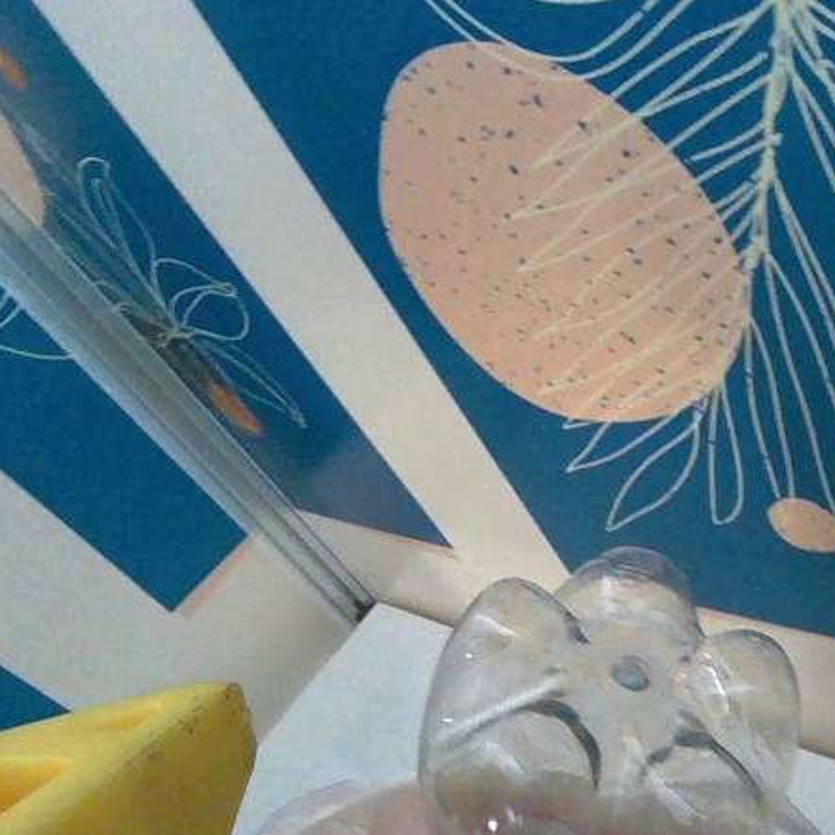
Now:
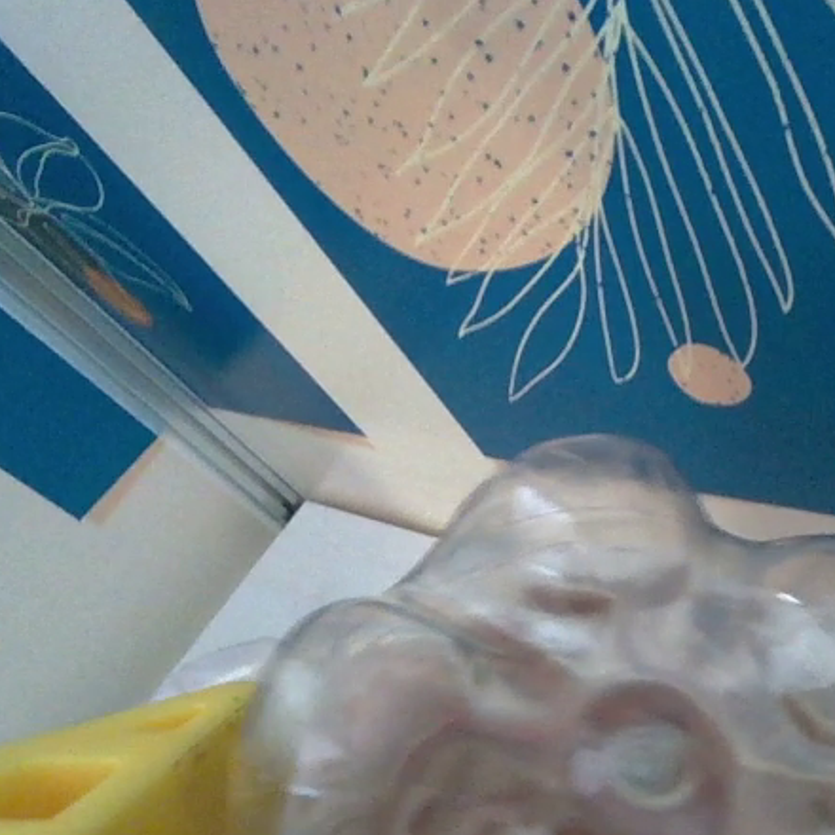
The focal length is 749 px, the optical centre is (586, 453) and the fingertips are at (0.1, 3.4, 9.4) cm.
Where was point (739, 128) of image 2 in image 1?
out of view
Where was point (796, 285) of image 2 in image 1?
out of view
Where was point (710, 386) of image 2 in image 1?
[808, 534]
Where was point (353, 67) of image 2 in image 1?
[512, 257]
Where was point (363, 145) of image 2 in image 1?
[507, 314]
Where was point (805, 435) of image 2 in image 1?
out of view
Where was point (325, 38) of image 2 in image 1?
[490, 234]
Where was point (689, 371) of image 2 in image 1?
[789, 520]
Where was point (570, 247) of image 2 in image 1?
[688, 410]
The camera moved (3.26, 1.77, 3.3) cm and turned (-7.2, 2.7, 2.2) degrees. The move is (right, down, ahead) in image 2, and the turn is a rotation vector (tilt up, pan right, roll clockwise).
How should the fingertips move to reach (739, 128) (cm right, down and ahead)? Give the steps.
Match in image 1: out of view, so can't triangulate
Depth by eye ≈ 20.5 cm
Right of the camera = (x - centre x) · depth / focal length = (739 - 586) · 20.5 / 749 = 4.2 cm
Down from the camera = (y - centre y) · depth / focal length = (128 - 453) · 20.5 / 749 = -8.9 cm
From the fingertips = (right, down, depth) - fingertips = (4.2, -8.9, 20.5) - (0.1, 3.4, 9.4) = (4.1, -12.3, 11.1) cm
Would the fingertips close on that exact spot? no
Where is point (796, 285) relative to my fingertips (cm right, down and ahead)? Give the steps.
Match in image 1: out of view, so can't triangulate
Depth by eye ≈ 23.9 cm
Right of the camera = (x - centre x) · depth / focal length = (796 - 586) · 23.9 / 749 = 6.7 cm
Down from the camera = (y - centre y) · depth / focal length = (285 - 453) · 23.9 / 749 = -5.4 cm
From the fingertips = (right, down, depth) - fingertips = (6.7, -5.4, 23.9) - (0.1, 3.4, 9.4) = (6.6, -8.8, 14.5) cm
Would the fingertips close on that exact spot? no
